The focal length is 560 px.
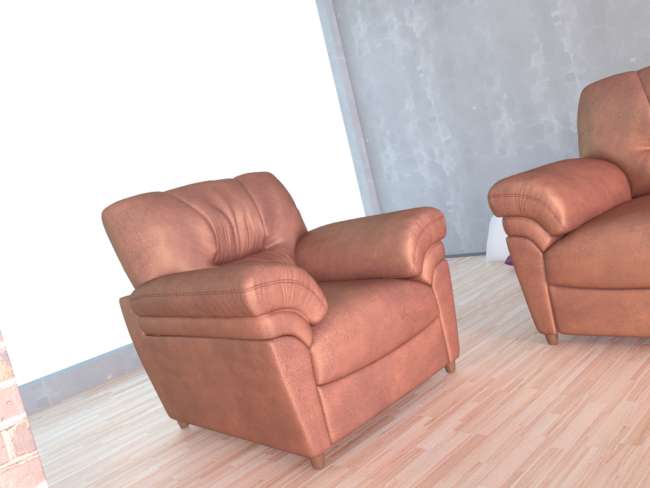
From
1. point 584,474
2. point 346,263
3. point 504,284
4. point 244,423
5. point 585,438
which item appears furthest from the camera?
point 504,284

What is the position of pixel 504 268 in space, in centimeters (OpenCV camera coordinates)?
(115, 16, 361)

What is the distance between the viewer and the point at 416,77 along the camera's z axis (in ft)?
14.1

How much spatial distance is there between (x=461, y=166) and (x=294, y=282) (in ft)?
9.61

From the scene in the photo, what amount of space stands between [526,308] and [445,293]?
80 centimetres

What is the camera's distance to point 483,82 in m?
3.91

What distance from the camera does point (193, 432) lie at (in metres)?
2.13

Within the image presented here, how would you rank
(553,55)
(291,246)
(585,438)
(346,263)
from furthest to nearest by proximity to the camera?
(553,55) → (291,246) → (346,263) → (585,438)

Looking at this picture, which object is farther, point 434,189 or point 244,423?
point 434,189

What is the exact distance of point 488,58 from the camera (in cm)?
384

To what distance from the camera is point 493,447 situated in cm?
151

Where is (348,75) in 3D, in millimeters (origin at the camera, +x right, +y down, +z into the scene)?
(201, -1416, 4746)

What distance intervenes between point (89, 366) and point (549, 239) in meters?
2.49

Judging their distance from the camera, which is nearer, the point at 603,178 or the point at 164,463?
the point at 164,463

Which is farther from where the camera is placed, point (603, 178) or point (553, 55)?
point (553, 55)

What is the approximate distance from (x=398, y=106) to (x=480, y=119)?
28.8 inches

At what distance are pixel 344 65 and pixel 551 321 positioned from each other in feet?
10.7

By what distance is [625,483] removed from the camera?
4.06 feet

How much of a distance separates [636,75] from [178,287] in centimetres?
211

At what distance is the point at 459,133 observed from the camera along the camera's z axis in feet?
13.6

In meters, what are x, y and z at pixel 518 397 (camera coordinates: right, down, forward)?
(0.61, 0.48, 1.77)

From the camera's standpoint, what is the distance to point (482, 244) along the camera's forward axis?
166 inches

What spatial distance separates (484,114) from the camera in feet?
13.0
